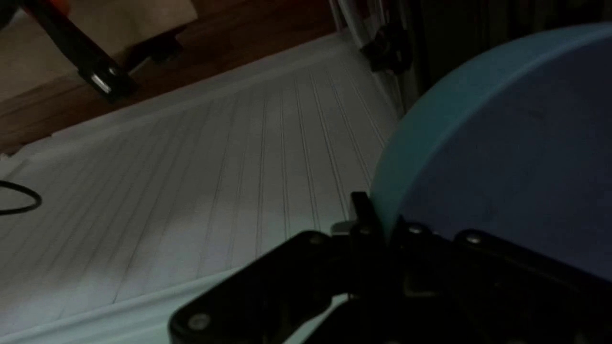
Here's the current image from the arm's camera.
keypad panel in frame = false
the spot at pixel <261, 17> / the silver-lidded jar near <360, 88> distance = silver-lidded jar not found
